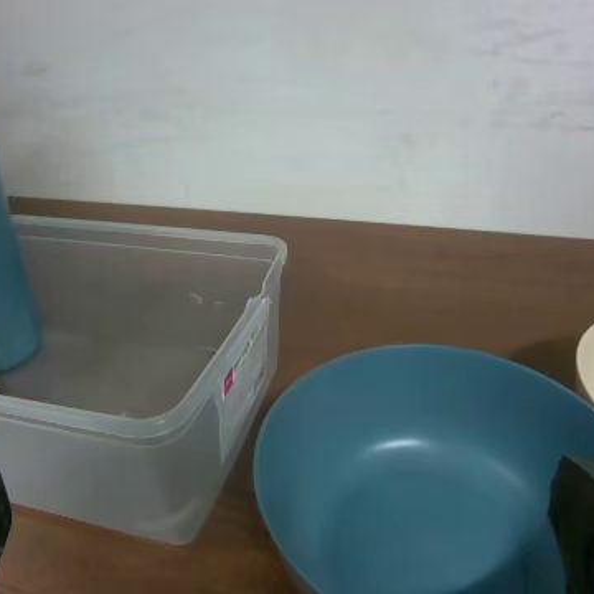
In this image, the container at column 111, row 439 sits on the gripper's left.
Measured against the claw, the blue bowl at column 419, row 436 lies right.
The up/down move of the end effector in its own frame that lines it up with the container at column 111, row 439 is 8 cm down.
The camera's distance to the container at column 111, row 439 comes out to 23 cm.
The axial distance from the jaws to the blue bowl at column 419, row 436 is 18 cm.
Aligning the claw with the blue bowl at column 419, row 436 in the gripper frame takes 9 cm right and 13 cm down.
